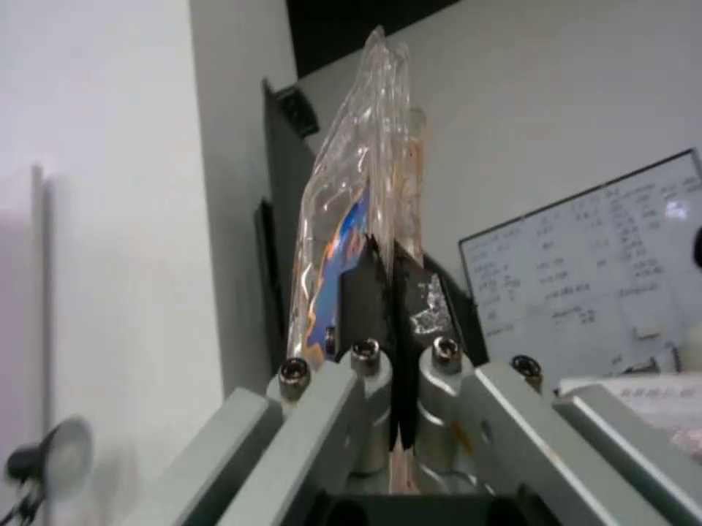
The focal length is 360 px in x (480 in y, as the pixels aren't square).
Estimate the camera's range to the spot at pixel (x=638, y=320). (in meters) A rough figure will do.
2.5 metres
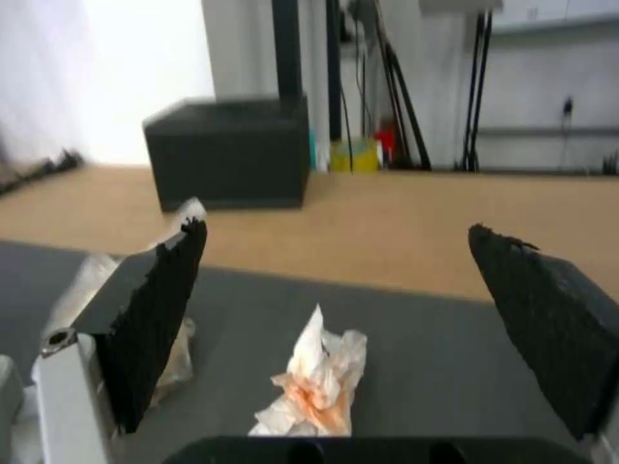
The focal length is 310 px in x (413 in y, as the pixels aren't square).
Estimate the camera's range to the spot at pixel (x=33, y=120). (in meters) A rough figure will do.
0.7 metres
